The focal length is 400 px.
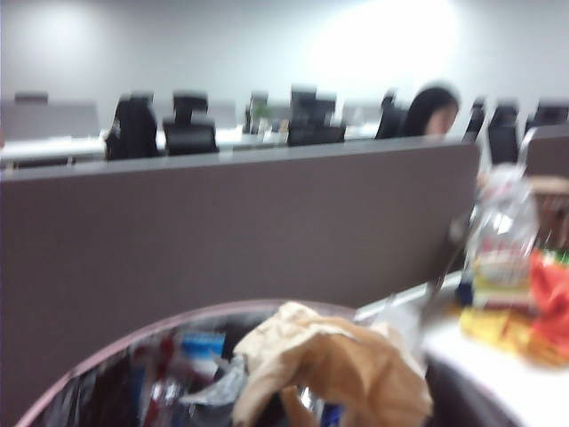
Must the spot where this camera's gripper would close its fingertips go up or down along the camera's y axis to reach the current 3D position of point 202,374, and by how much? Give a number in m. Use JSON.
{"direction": "down", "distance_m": 0.050}

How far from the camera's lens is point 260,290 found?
612mm

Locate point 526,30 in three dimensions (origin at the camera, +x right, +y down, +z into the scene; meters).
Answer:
(2.176, -1.706, 3.753)

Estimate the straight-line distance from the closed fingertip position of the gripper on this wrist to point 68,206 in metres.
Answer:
0.408

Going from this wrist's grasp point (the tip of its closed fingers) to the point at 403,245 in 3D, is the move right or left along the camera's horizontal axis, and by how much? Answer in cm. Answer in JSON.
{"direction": "right", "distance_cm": 22.6}

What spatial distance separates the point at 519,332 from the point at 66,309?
694 millimetres

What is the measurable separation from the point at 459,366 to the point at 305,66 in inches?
162.15

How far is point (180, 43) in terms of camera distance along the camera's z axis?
396.2cm

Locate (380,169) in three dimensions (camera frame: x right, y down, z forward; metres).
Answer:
(0.154, -0.078, 0.699)

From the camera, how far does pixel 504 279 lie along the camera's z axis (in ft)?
2.477

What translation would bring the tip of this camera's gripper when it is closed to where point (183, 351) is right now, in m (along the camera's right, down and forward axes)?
(-0.055, 0.043, 0.145)

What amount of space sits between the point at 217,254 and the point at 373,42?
4.223 m

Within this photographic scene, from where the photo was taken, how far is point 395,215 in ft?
2.468

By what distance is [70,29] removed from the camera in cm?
351.4

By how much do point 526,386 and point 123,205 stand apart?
0.621m

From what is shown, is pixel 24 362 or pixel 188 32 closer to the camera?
pixel 24 362

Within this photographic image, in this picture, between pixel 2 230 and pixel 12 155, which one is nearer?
pixel 2 230

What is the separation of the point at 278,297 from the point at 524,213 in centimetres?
53.1

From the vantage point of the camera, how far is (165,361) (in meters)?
0.252

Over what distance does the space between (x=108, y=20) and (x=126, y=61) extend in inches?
14.61

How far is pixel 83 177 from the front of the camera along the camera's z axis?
1.417 feet

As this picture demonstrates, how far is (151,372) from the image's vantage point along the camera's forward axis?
252 mm

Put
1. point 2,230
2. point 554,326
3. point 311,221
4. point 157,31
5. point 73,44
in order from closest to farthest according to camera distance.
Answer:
point 2,230 < point 311,221 < point 554,326 < point 73,44 < point 157,31

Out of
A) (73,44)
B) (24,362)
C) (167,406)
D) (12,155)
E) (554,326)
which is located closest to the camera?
(167,406)

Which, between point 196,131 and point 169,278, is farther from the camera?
point 196,131

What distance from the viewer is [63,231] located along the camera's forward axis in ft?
1.422

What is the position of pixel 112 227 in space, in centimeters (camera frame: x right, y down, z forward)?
(-20.4, 1.4, 46.1)
